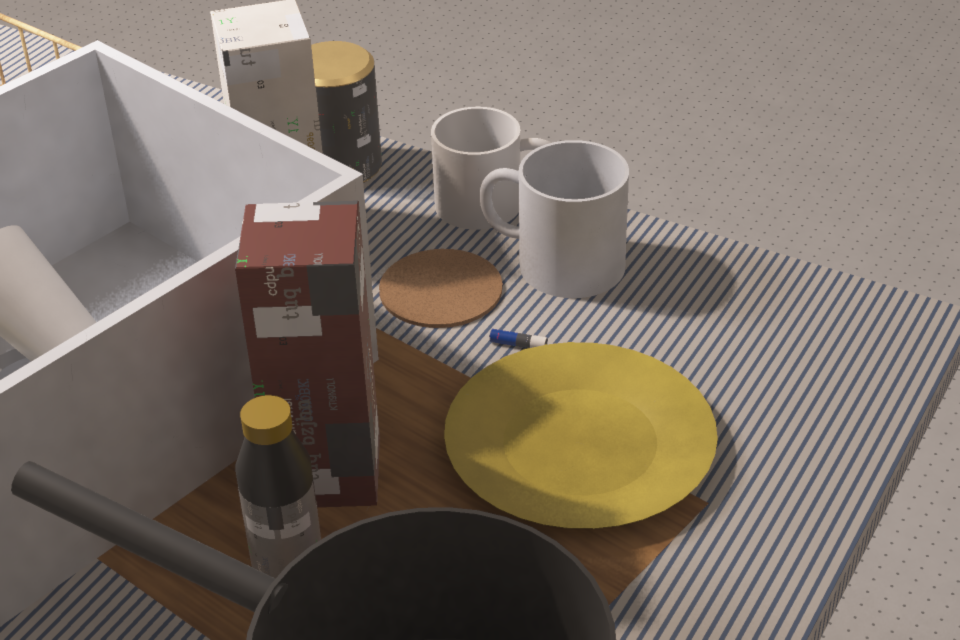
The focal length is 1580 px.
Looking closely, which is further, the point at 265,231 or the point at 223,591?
the point at 265,231

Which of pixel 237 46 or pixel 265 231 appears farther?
pixel 237 46

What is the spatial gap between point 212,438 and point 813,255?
1880mm

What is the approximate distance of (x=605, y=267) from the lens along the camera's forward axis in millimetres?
1256

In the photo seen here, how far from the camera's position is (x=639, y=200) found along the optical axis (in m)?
2.95

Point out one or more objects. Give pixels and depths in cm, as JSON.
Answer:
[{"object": "coaster", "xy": [440, 288], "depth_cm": 127.4}, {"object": "bottle", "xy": [275, 486], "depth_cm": 96.4}]

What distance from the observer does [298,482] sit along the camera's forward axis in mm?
970

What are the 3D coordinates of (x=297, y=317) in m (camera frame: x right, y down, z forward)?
(-0.113, -0.002, 0.985)

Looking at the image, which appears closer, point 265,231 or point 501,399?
point 265,231

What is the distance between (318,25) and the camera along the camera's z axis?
3.50 meters

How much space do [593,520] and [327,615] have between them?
0.21 m

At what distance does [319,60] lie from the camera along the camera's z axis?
135.2cm

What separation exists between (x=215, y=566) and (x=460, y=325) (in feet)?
1.31

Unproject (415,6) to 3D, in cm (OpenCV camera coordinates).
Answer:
(-14.5, -70.5, 356.2)

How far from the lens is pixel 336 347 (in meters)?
1.00

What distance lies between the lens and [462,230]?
1.34 metres

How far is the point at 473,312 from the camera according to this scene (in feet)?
4.10

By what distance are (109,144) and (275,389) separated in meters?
0.38
